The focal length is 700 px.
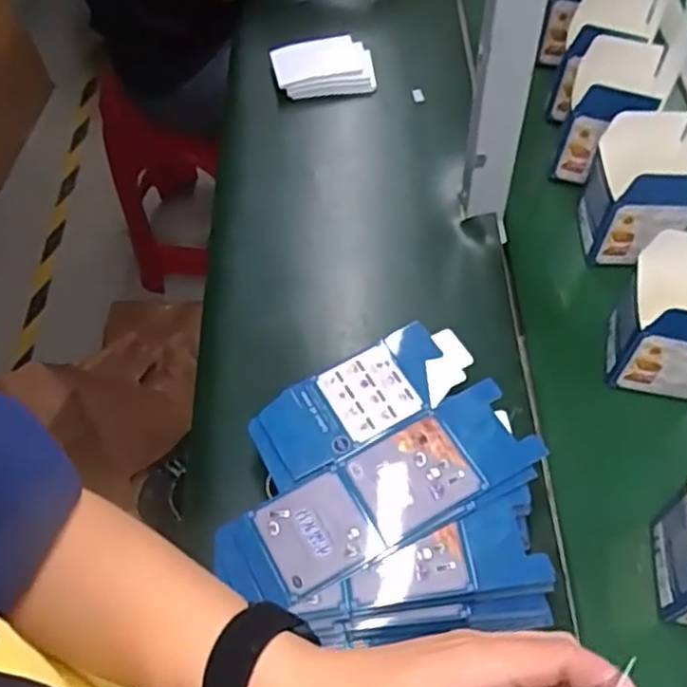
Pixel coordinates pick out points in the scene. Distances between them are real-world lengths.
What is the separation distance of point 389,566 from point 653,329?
28.2cm

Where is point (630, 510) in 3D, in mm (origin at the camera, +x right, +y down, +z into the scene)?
(263, 153, 635)

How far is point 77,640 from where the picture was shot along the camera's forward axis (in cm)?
31.6

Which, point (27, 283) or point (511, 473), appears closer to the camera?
point (511, 473)

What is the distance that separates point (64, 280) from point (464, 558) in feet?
4.548

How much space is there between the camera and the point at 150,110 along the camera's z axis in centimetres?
116.7

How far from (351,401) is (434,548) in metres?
0.136

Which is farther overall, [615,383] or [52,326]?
[52,326]

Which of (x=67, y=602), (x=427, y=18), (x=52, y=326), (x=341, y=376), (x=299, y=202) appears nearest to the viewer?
(x=67, y=602)

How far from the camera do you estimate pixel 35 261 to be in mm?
1660

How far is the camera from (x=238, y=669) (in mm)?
302

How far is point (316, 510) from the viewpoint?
1.732 ft

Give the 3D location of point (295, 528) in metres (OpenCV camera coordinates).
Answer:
(-0.036, 0.138, 0.519)

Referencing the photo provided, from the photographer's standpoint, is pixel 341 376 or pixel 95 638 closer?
pixel 95 638

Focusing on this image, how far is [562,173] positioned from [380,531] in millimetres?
455

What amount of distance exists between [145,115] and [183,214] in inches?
15.23

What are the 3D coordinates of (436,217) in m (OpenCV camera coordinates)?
(0.099, -0.133, 0.744)

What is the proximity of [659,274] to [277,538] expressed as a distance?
397mm

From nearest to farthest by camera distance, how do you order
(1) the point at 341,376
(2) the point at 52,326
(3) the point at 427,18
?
(1) the point at 341,376, (3) the point at 427,18, (2) the point at 52,326

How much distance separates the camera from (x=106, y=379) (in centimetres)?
123.2

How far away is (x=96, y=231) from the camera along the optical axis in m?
1.669

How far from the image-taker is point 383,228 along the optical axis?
75.0 centimetres

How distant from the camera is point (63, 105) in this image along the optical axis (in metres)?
1.812
